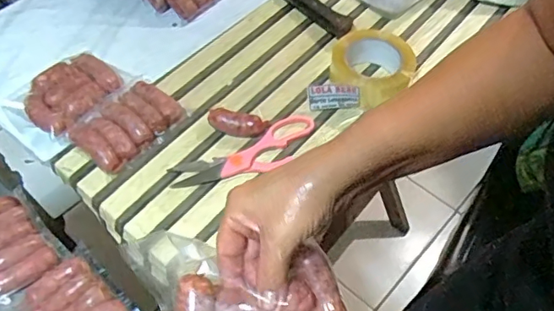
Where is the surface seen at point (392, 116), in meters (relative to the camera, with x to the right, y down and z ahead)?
(0.083, -0.028, 0.382)

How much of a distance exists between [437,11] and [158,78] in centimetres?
45.3

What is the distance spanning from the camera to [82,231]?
4.296 feet

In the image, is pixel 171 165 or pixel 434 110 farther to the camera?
pixel 171 165

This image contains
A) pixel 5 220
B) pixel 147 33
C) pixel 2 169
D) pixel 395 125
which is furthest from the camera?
pixel 2 169

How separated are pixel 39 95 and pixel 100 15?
7.81 inches

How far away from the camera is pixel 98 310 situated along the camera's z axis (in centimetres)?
59.4

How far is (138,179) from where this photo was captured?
65.5 cm

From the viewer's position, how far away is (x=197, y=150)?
682mm

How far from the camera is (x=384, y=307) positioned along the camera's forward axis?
1291 millimetres

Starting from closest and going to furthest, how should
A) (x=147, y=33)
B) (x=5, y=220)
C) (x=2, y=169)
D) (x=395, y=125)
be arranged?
(x=395, y=125) < (x=5, y=220) < (x=147, y=33) < (x=2, y=169)

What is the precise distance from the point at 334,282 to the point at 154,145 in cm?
35.7

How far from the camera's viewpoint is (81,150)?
672mm

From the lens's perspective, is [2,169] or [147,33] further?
[2,169]

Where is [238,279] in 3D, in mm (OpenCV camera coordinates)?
(-30, 96, 411)

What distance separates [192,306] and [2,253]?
1.231 feet

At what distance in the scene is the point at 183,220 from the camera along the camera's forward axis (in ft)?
2.040

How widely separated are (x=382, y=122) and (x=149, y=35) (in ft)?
1.734

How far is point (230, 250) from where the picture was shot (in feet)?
1.323

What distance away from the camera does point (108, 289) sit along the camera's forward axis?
2.033ft

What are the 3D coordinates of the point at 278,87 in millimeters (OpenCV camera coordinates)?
(2, -96, 747)

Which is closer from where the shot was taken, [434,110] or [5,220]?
[434,110]

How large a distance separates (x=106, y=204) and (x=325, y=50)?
1.256 ft
